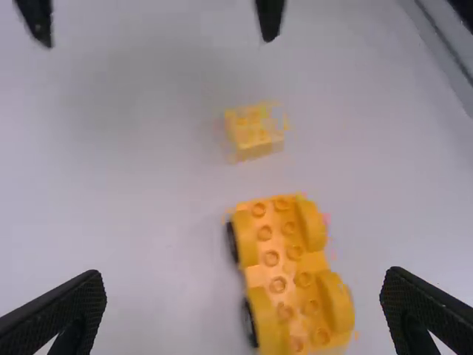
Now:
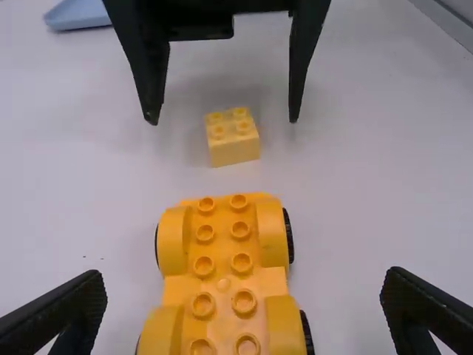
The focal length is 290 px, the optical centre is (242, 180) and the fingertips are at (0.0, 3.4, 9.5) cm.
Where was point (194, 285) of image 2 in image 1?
[267, 270]
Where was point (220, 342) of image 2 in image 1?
[295, 306]
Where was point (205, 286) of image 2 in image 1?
[274, 271]
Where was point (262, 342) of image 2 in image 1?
[320, 302]
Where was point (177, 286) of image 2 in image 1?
[256, 273]
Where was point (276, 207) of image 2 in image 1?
[313, 208]
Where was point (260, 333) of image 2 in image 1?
[317, 297]
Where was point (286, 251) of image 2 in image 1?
[324, 240]
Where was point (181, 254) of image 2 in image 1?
[255, 250]
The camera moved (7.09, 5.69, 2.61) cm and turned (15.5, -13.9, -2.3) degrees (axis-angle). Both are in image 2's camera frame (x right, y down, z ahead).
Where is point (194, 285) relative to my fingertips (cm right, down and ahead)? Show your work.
In image 1: (267, 270)
Lens distortion: small
With the camera's turn undone = (267, 270) rotated by (-15.5, 13.9, 2.3) degrees = (344, 378)
Disparity in x = 344 - 194 = 150 px
Pixels from centre = 344 - 242 = 102 px
Depth = (focal length · move right - pixels from centre · move ahead) / disparity = (290 · 7.09 - 102 · 2.61) / 150 = (2056.1 - 266.22) / 150 = 1789.88 / 150 = 11.9 cm
Right of the camera = (x - centre x) · depth / focal length = (194 - 242) · 11.9 / 290 = -2.0 cm
Down from the camera = (y - centre y) · depth / focal length = (285 - 180) · 11.9 / 290 = 4.3 cm
Offset = (right, down, depth) - fingertips = (-2.0, 4.3, 11.9) - (0.0, 3.4, 9.5) = (-2.0, 0.9, 2.4) cm
Between the fingers? no
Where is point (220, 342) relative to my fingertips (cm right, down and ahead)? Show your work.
In image 1: (295, 306)
Lens distortion: small
With the camera's turn undone = (295, 306) rotated by (-15.5, 13.9, 2.3) degrees = (383, 437)
Disparity in x = 383 - 220 = 163 px
Pixels from centre = 383 - 242 = 141 px
Depth = (focal length · move right - pixels from centre · move ahead) / disparity = (290 · 7.09 - 141 · 2.61) / 163 = (2056.1 - 368.01) / 163 = 1688.09 / 163 = 10.4 cm
Right of the camera = (x - centre x) · depth / focal length = (220 - 242) · 10.4 / 290 = -0.8 cm
Down from the camera = (y - centre y) · depth / focal length = (342 - 180) · 10.4 / 290 = 5.8 cm
Offset = (right, down, depth) - fingertips = (-0.8, 5.8, 10.4) - (0.0, 3.4, 9.5) = (-0.8, 2.4, 0.9) cm
Between the fingers? no
